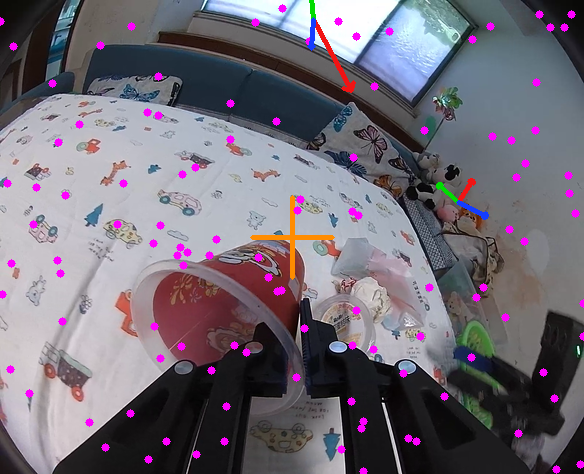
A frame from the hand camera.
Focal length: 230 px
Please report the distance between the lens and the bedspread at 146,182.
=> 8.3 inches
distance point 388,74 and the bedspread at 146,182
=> 81.4 inches
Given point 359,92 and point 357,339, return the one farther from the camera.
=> point 359,92
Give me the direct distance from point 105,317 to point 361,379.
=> 6.8 inches
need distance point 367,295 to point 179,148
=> 12.0 inches
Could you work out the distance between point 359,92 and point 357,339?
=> 75.6 inches
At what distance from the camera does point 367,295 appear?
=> 7.5 inches
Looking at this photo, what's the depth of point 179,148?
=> 10.7 inches
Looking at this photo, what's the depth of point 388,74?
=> 53.2 inches
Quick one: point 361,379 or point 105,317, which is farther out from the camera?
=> point 105,317
